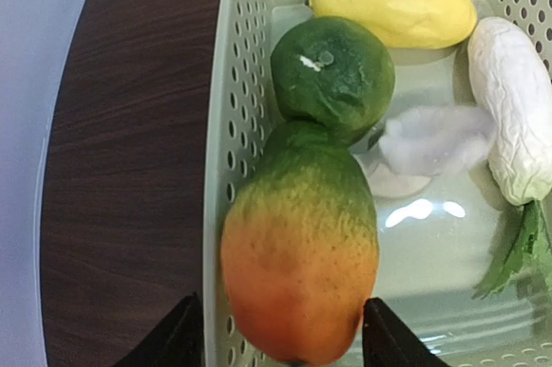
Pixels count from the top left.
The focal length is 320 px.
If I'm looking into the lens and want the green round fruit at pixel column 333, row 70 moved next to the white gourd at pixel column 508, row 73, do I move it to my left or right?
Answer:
left
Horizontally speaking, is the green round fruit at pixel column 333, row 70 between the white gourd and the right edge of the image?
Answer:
no
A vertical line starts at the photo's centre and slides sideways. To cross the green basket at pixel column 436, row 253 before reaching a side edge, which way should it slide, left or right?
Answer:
right
